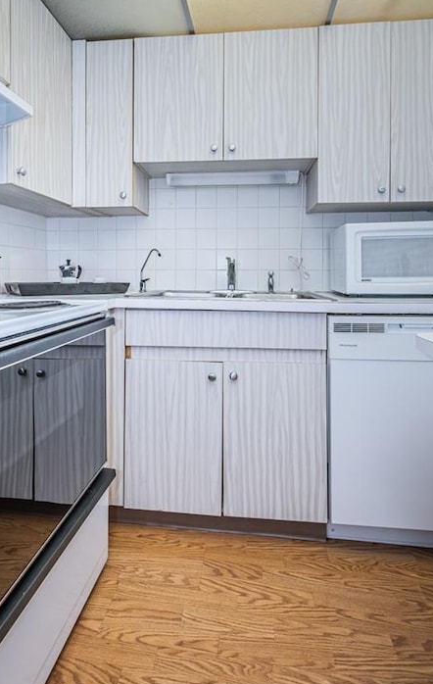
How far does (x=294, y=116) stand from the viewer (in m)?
2.06

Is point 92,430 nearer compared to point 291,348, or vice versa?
point 92,430

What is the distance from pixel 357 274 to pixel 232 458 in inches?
36.5

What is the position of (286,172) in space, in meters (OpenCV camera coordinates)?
(0.36, -0.86, 2.32)

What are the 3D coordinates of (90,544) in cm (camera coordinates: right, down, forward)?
(-40, 63, 153)

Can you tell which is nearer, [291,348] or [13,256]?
[291,348]

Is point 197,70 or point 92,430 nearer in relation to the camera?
point 92,430

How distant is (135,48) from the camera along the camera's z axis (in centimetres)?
211

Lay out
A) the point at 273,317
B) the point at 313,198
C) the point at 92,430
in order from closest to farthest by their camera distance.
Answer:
the point at 92,430, the point at 273,317, the point at 313,198

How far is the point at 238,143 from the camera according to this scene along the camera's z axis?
2.10 meters

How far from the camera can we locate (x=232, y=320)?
6.16ft

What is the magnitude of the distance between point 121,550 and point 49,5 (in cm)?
224

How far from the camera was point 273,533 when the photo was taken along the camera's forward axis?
1985 millimetres

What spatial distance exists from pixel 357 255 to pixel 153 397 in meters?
1.05

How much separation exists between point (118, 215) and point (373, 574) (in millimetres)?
2007

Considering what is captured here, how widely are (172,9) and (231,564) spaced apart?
225 cm

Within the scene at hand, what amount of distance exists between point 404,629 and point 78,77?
2523mm

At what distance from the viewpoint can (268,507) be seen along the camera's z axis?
193cm

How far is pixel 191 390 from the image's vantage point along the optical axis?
1.93 meters

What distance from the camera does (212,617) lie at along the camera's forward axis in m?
1.51

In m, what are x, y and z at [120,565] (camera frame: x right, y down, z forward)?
(-0.35, 0.79, 1.75)

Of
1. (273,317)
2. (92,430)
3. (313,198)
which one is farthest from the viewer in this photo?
(313,198)

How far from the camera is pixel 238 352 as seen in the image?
189 cm
